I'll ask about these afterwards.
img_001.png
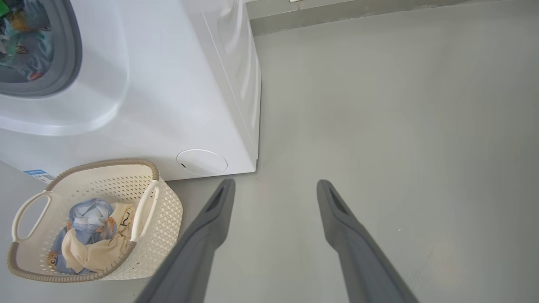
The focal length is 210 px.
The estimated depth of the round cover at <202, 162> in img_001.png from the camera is 0.43 m.
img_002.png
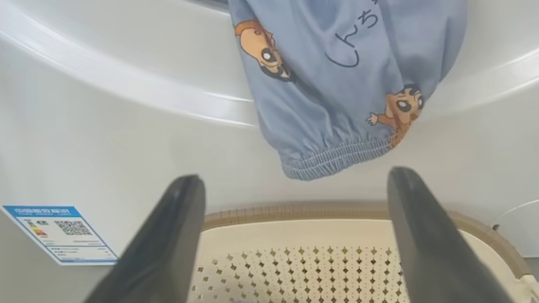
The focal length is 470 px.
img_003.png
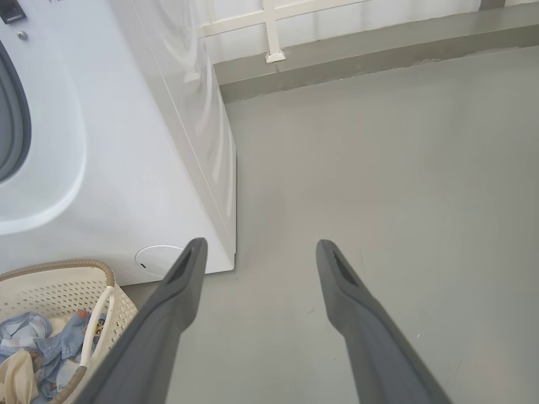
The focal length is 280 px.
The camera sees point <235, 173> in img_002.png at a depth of 0.35 m.
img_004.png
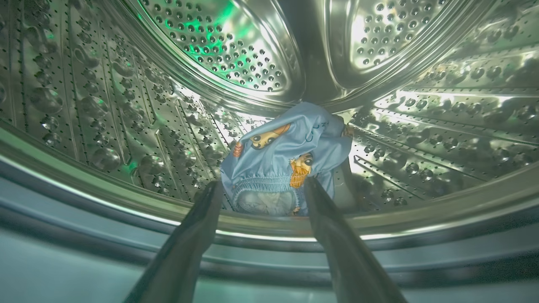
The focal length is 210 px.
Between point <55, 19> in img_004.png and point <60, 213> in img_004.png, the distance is 0.19 m.
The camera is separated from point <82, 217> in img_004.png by 0.13 m.
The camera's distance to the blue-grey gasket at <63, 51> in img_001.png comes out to 0.25 m.
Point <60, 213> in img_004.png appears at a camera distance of 0.12 m.
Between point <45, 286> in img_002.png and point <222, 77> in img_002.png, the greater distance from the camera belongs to point <45, 286> in img_002.png.
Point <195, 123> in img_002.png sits 0.31 m from the camera.
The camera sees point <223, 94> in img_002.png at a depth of 0.31 m.
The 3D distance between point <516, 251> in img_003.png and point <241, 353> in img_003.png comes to 0.46 m.
